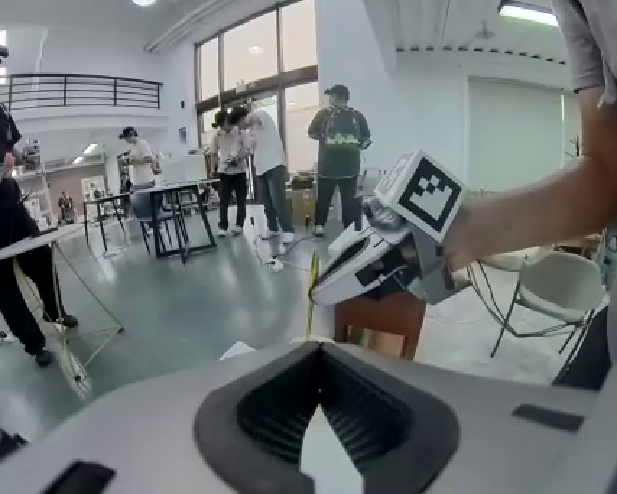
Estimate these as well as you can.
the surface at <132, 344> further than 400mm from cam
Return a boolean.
true
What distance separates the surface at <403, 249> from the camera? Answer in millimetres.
217mm
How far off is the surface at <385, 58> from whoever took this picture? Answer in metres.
2.307m
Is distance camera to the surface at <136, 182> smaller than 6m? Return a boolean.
true
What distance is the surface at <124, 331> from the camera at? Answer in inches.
42.3in
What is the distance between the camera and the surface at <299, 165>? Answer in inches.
165.9in
